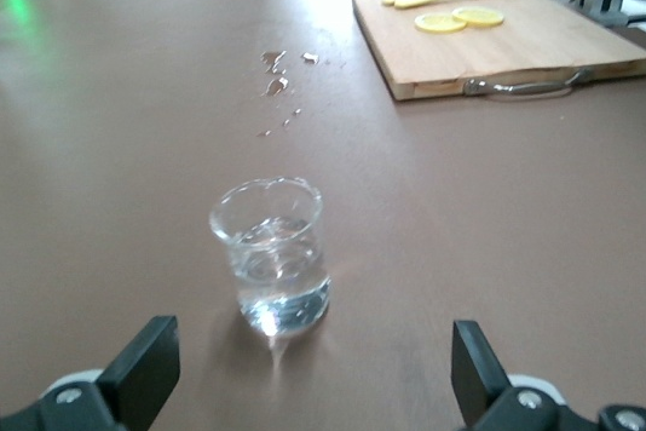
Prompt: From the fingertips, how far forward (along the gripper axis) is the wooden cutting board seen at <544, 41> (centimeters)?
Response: Around 31.8cm to go.

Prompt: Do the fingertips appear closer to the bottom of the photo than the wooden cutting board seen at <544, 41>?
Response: Yes.

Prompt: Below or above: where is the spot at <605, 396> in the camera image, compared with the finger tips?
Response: The spot at <605, 396> appears below the finger tips in the camera image.

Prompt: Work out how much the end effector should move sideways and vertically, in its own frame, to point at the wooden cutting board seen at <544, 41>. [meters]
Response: Go 0.208m right and 0.140m up.

